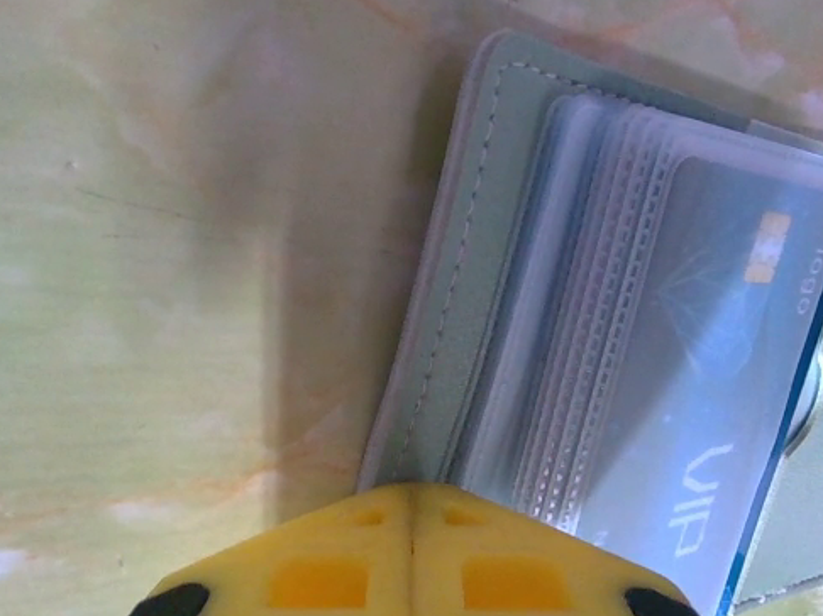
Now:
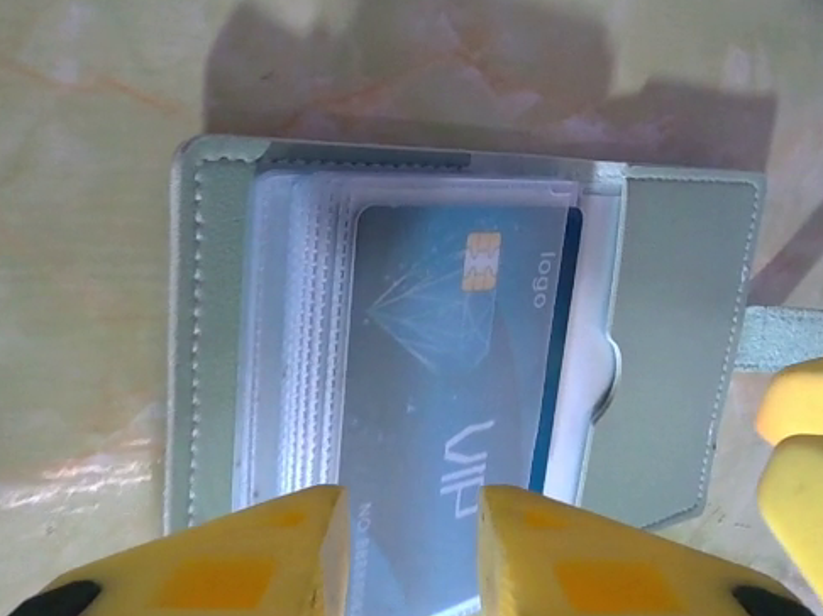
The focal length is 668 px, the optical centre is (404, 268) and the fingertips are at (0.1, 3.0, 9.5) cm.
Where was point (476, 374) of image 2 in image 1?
[731, 385]
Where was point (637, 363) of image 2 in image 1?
out of view
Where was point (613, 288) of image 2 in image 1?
out of view
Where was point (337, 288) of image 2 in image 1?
[635, 257]
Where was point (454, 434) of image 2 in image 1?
[697, 455]
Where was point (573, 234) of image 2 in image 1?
out of view
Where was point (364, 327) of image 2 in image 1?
[651, 310]
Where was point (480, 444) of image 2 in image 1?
[715, 471]
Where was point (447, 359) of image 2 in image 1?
[712, 362]
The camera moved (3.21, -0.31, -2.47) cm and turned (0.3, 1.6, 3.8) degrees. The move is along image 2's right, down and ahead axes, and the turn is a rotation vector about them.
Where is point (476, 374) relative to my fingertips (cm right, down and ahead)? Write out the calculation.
Match in image 1: (731, 385)
Lens distortion: small
Without the rotation = (731, 385) rotated by (-0.3, -1.6, -3.8) degrees = (715, 366)
Parallax in x = 715 − 476 = 239 px
Pixels from centre = 715 − 404 = 311 px
Depth = (focal length × move right − pixels from centre × move ahead) / parallax = (668 × 3.21 − 311 × (-2.47)) / 239 = (2144.28 − (-768.17)) / 239 = 2912.45 / 239 = 12.2 cm
Right of the camera = (x − centre x) × depth / focal length = (476 − 404) × 12.2 / 668 = 1.3 cm
Down from the camera = (y − centre y) × depth / focal length = (374 − 268) × 12.2 / 668 = 1.9 cm
Offset = (right, down, depth) − fingertips = (1.3, 1.9, 12.2) − (0.1, 3.0, 9.5) = (1.2, -1.1, 2.7) cm
Between the fingers? no
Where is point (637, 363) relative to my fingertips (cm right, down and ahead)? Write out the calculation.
Match in image 1: out of view, so can't triangulate
Depth by eye ≈ 17.0 cm
Right of the camera = (x − centre x) × depth / focal length = (637 − 404) × 17.0 / 668 = 5.9 cm
Down from the camera = (y − centre y) × depth / focal length = (363 − 268) × 17.0 / 668 = 2.4 cm
Offset = (right, down, depth) − fingertips = (5.9, 2.4, 17.0) − (0.1, 3.0, 9.5) = (5.8, -0.6, 7.5) cm
Between the fingers? no
